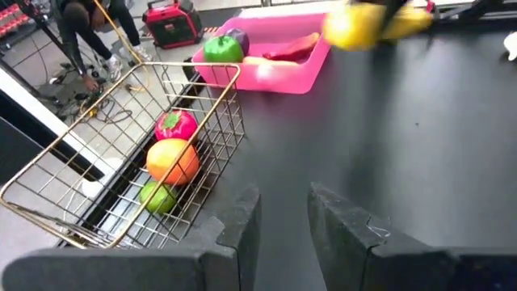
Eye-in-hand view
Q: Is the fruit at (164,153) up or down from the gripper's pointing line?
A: Down
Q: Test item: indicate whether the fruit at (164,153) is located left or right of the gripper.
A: Left
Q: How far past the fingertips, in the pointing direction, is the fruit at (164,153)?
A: 25.3 cm
